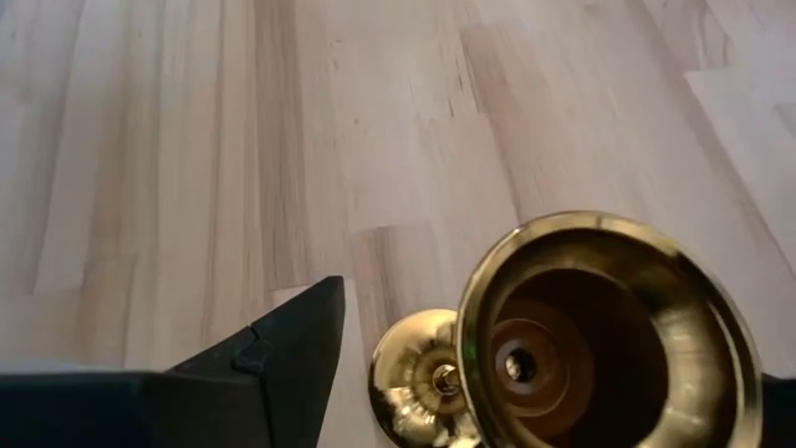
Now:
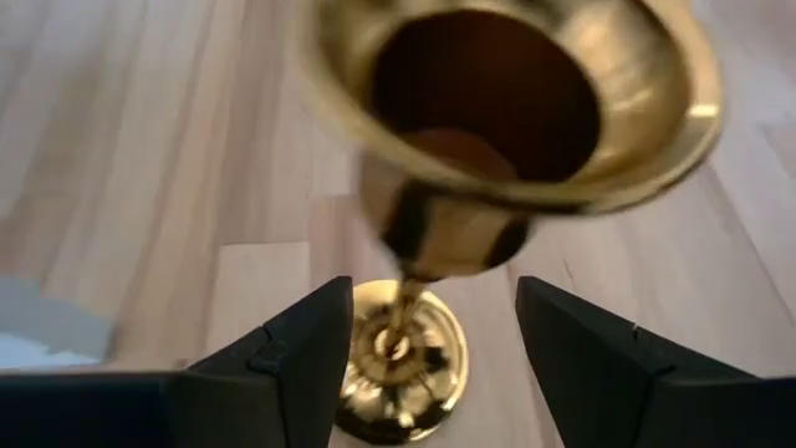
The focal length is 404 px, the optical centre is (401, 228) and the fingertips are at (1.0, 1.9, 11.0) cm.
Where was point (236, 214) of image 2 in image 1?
[282, 257]
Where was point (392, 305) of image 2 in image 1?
[439, 341]
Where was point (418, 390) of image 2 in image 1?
[470, 420]
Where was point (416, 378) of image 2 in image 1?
[467, 409]
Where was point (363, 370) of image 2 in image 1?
[419, 396]
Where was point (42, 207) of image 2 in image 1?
[105, 273]
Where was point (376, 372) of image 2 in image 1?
[430, 401]
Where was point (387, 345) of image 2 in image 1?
[441, 379]
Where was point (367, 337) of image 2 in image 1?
[424, 370]
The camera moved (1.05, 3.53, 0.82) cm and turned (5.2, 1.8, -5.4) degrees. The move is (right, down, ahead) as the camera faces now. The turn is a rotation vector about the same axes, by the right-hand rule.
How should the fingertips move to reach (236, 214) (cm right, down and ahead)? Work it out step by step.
Match in image 1: (282, 257)
Lens distortion: small
Without the rotation = (282, 257) rotated by (-5.2, -1.8, 5.4) degrees = (263, 282)
Disparity in y = 282 − 214 = 68 px
Pixels from centre = 282 − 228 = 54 px
Depth = (focal length × move down − pixels from centre × move ahead) / disparity = (404 × 3.53 − 54 × 0.82) / 68 = (1426.12 − 44.28) / 68 = 1381.84 / 68 = 20.3 cm
Right of the camera = (x − centre x) × depth / focal length = (236 − 401) × 20.3 / 404 = -8.3 cm
Down from the camera = (y − centre y) × depth / focal length = (214 − 228) × 20.3 / 404 = -0.7 cm
From the fingertips = (right, down, depth) − fingertips = (-8.3, -0.7, 20.3) − (1.0, 1.9, 11.0) = (-9.3, -2.6, 9.3) cm
Between the fingers? no
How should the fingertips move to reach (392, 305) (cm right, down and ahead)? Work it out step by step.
Match in image 1: (439, 341)
Lens distortion: small
Without the rotation = (439, 341) rotated by (-5.2, -1.8, 5.4) degrees = (414, 384)
Disparity in y = 384 − 305 = 79 px
Pixels from centre = 384 − 228 = 156 px
Depth = (focal length × move down − pixels from centre × move ahead) / disparity = (404 × 3.53 − 156 × 0.82) / 79 = (1426.12 − 127.92) / 79 = 1298.2 / 79 = 16.4 cm
Right of the camera = (x − centre x) × depth / focal length = (392 − 401) × 16.4 / 404 = -0.4 cm
Down from the camera = (y − centre y) × depth / focal length = (305 − 228) × 16.4 / 404 = 3.1 cm
From the fingertips = (right, down, depth) − fingertips = (-0.4, 3.1, 16.4) − (1.0, 1.9, 11.0) = (-1.4, 1.2, 5.4) cm
Between the fingers? no
